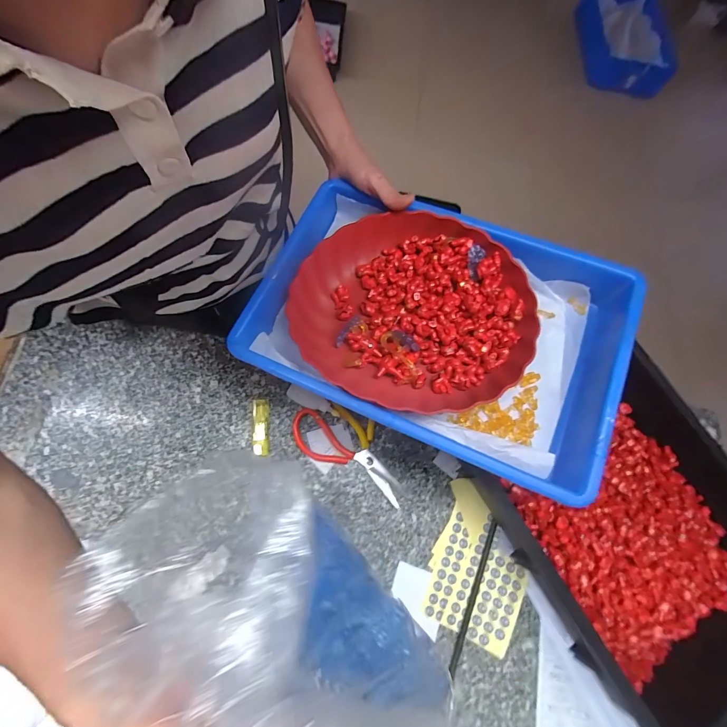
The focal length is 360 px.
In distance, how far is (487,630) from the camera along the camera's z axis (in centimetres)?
46.2

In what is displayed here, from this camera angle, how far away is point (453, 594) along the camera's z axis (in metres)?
0.47

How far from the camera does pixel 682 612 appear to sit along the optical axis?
476mm

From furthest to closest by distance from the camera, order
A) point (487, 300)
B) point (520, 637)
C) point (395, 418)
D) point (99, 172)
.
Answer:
point (520, 637)
point (487, 300)
point (395, 418)
point (99, 172)

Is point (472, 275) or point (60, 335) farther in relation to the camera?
point (60, 335)

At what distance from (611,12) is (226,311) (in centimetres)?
256.4

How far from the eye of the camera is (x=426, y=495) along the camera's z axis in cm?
51.0

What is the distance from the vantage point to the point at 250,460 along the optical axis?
1.619ft

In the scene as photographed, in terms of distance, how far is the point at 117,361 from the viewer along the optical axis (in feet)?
1.66

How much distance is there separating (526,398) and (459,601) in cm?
29.5

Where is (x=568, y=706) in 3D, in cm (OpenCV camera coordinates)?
(26.2, 43.6, 45.4)

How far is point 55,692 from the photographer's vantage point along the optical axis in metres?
0.20

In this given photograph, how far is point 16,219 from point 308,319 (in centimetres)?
24.4

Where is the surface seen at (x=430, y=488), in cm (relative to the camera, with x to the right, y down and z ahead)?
(9.7, 18.0, 51.3)

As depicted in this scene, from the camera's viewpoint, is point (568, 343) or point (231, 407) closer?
point (568, 343)

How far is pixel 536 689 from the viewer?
1.491ft

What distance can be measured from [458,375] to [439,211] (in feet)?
0.62

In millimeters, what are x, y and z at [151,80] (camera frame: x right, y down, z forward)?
(-106, -141, 178)

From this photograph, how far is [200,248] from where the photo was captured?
12.77 inches

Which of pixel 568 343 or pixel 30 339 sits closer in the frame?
pixel 568 343

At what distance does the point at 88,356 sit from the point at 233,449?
0.25 meters

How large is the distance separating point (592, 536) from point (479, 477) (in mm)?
200

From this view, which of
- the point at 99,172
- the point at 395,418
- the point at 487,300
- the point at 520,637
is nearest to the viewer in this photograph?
the point at 99,172
